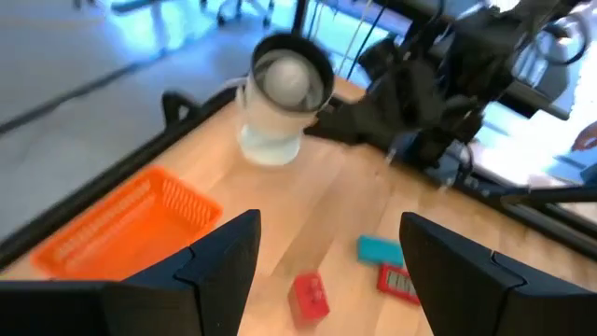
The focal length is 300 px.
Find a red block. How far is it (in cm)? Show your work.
Position in the image: (310, 294)
Endpoints: (293, 299), (325, 296)
Size in the image = √((325 - 293)² + (299 - 296)²) = 32 px
True size ≈ 3.5 cm
Depth = focal length × true size / size in the image = 300 × 3.5 / 32 = 32.8 cm
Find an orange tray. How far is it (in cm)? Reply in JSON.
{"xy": [122, 224], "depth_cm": 35.9}
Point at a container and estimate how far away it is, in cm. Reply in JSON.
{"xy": [281, 104], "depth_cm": 38.9}
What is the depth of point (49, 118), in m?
1.54
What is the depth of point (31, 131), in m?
1.47
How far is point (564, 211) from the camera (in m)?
0.53
